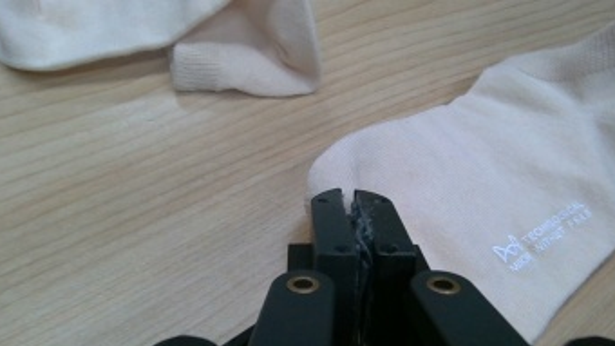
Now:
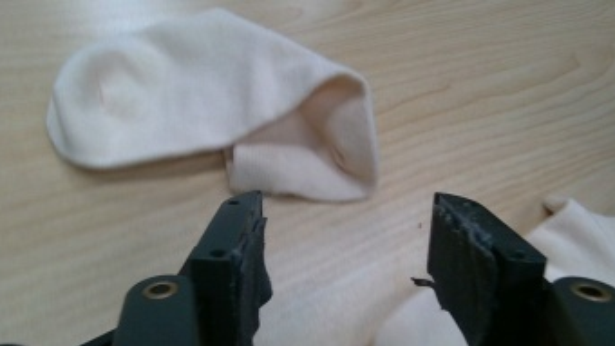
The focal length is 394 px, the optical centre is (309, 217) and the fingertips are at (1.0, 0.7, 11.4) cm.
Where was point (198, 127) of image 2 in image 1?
[137, 27]
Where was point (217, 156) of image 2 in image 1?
[162, 59]
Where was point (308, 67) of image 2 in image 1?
out of view
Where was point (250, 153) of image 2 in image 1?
[190, 50]
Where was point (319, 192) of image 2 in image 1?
[263, 88]
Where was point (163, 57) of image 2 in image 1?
out of view
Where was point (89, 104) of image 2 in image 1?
[25, 11]
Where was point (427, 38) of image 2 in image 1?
out of view
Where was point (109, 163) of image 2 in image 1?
[48, 65]
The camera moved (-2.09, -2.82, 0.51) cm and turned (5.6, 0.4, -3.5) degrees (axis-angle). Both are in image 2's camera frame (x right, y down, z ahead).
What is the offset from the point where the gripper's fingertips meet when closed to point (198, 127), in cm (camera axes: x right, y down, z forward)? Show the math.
Same point in image 1: (137, 27)
Lens distortion: small
Corrected for the turn = (137, 27) rotated by (-5.6, -0.4, 3.5) degrees = (151, 62)
Disparity in y = 62 − 127 = -65 px
Pixels from centre = 62 − 217 = -155 px
Depth = (focal length × move down − pixels from centre × move ahead) / disparity = (394 × (-2.82) − (-155) × 0.51) / (-65) = (-1111.08 − (-79.05)) / (-65) = -1032.03 / (-65) = 15.9 cm
Right of the camera = (x − centre x) × depth / focal length = (198 − 309) × 15.9 / 394 = -4.5 cm
Down from the camera = (y − centre y) × depth / focal length = (127 − 217) × 15.9 / 394 = -3.6 cm
Offset = (right, down, depth) − fingertips = (-4.5, -3.6, 15.9) − (1.0, 0.7, 11.4) = (-5.5, -4.3, 4.5) cm
Is that point where the fingertips would close? no
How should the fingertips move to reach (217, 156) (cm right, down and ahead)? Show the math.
Same point in image 1: (162, 59)
Lens distortion: small
Corrected for the turn = (162, 59) rotated by (-5.6, -0.4, 3.5) degrees = (172, 93)
Disparity in y = 93 − 156 = -63 px
Pixels from centre = 93 − 217 = -124 px
Depth = (focal length × move down − pixels from centre × move ahead) / disparity = (394 × (-2.82) − (-124) × 0.51) / (-63) = (-1111.08 − (-63.24)) / (-63) = -1047.84 / (-63) = 16.6 cm
Right of the camera = (x − centre x) × depth / focal length = (217 − 309) × 16.6 / 394 = -3.9 cm
Down from the camera = (y − centre y) × depth / focal length = (156 − 217) × 16.6 / 394 = -2.6 cm
Offset = (right, down, depth) − fingertips = (-3.9, -2.6, 16.6) − (1.0, 0.7, 11.4) = (-4.9, -3.3, 5.2) cm
Is that point where the fingertips would close? no
